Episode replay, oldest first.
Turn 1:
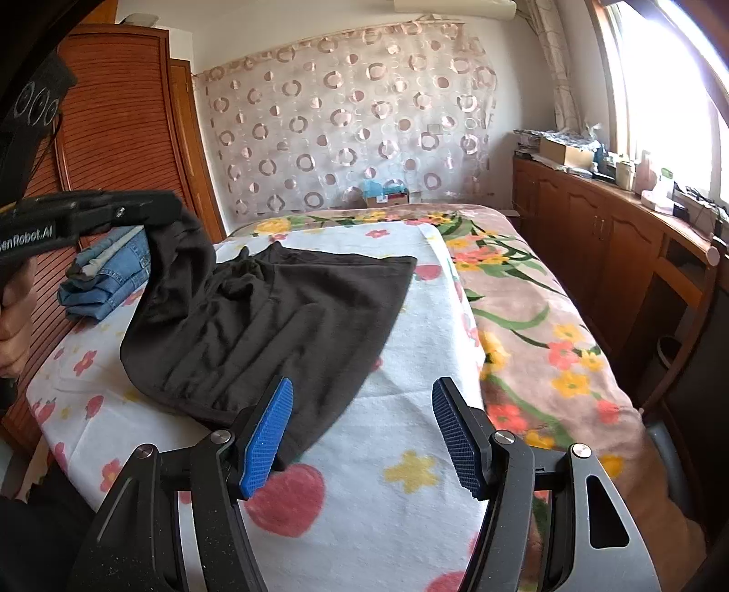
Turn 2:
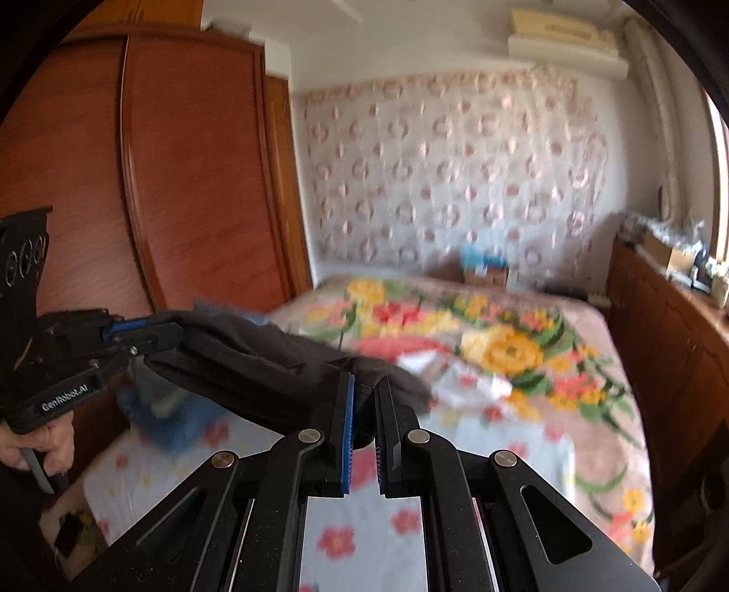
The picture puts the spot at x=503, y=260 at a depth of 2015 mm.
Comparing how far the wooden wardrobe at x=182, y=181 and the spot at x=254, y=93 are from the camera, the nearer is the wooden wardrobe at x=182, y=181.
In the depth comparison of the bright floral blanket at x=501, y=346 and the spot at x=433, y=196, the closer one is the bright floral blanket at x=501, y=346.
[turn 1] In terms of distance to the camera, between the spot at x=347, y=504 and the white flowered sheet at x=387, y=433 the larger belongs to the white flowered sheet at x=387, y=433.
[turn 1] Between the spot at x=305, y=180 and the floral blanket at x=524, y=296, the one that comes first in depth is the floral blanket at x=524, y=296.
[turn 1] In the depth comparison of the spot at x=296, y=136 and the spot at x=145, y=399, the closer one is the spot at x=145, y=399.
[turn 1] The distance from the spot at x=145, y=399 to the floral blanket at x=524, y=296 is 735 mm.
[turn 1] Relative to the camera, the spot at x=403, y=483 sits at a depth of 123 mm.
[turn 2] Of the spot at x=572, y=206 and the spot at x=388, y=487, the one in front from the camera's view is the spot at x=388, y=487.
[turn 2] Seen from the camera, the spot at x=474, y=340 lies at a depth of 1094 mm.
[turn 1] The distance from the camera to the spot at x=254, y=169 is 2217 mm.
